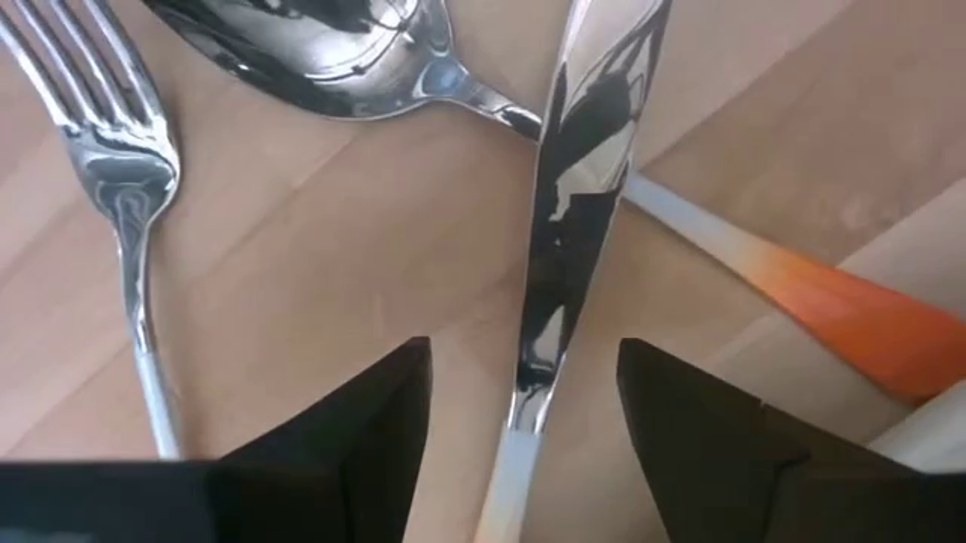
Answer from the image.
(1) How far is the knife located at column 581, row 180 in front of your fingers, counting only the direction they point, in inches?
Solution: 0.3 inches
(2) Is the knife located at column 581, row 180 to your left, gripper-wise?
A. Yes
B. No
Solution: B.
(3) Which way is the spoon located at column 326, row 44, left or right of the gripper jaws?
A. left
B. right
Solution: A.
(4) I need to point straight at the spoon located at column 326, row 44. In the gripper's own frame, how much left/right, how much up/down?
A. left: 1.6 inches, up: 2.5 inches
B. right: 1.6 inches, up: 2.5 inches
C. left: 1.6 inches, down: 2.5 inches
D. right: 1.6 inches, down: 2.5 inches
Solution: A.
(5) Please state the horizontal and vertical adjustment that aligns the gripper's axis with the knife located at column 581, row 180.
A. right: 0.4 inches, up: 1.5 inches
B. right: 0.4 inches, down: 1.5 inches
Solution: A.
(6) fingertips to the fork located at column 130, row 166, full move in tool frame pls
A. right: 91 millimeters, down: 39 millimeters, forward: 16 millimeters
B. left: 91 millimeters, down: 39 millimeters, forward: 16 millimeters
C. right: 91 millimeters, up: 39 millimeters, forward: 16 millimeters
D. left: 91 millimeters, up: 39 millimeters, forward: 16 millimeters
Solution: D.
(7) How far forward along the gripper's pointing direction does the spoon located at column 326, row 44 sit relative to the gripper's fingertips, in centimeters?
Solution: 1.1 centimeters
